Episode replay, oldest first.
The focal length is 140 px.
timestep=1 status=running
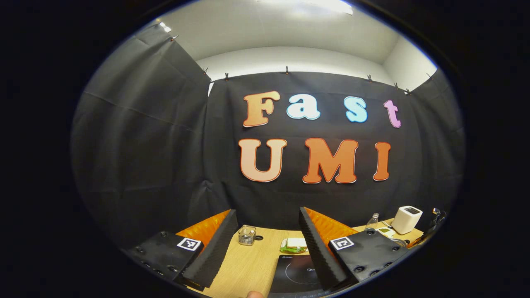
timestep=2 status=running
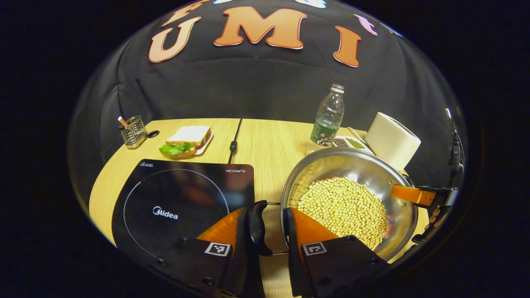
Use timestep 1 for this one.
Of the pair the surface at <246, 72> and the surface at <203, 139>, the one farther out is the surface at <246, 72>.
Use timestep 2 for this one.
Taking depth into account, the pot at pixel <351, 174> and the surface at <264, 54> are 21.1 in apart.
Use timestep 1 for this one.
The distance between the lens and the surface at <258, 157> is 32.4 in.
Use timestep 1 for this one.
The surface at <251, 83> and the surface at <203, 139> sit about 24.2 in from each other.
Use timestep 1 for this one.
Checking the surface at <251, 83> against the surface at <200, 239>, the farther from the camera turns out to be the surface at <251, 83>.
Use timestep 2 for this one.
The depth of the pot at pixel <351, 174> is 9.0 in.
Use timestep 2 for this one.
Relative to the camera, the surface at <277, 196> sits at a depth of 9.5 in.
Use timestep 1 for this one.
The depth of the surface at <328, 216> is 27.5 in.
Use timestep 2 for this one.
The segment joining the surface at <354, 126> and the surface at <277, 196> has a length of 27.1 in.
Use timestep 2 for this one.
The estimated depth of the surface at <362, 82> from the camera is 17.4 in.
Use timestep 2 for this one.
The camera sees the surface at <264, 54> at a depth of 15.2 in.
